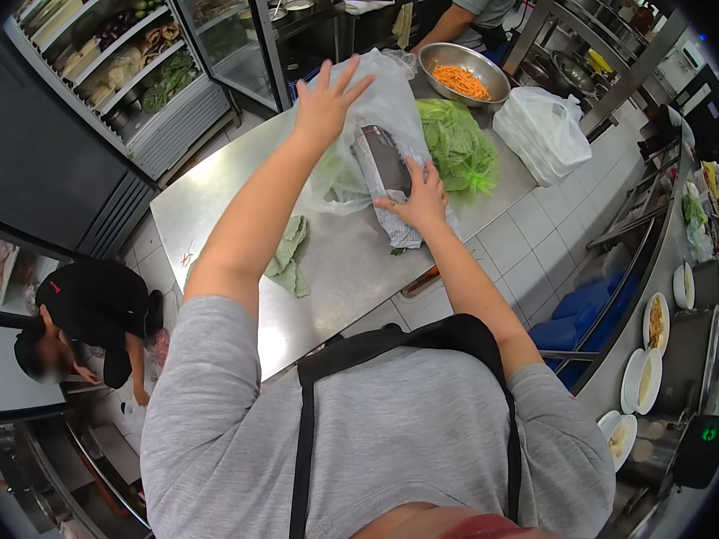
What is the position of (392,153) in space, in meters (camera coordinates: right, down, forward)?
(0.060, -0.208, 0.463)

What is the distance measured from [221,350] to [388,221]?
376 mm

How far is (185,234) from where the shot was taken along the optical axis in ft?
1.645

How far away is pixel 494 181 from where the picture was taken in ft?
1.639

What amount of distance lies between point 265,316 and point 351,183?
0.284 m

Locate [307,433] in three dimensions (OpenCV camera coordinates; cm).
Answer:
(-3.5, 11.2, 16.2)

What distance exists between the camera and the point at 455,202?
1.789 ft

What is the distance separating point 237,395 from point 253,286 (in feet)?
0.390

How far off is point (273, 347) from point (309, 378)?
26.6 cm

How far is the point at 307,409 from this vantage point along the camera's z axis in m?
0.180

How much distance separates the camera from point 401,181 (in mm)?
467

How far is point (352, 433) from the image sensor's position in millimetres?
173

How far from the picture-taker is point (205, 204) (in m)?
0.524

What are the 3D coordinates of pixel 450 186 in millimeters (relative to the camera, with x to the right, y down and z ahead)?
(178, -162, 503)

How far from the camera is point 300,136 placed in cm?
29.6

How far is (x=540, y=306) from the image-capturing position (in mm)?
1339
